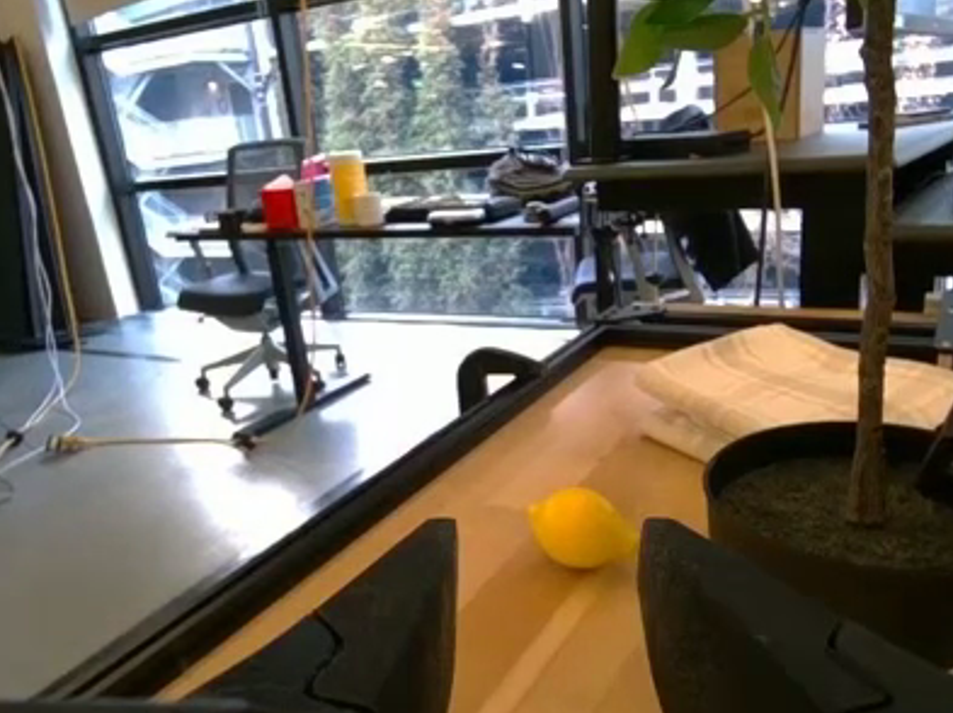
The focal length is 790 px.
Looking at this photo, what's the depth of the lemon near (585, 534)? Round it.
42 cm or so.

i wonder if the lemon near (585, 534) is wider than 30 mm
yes

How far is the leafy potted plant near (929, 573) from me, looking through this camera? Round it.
It's 24 cm away.

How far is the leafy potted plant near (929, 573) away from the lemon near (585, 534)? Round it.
About 20 cm.

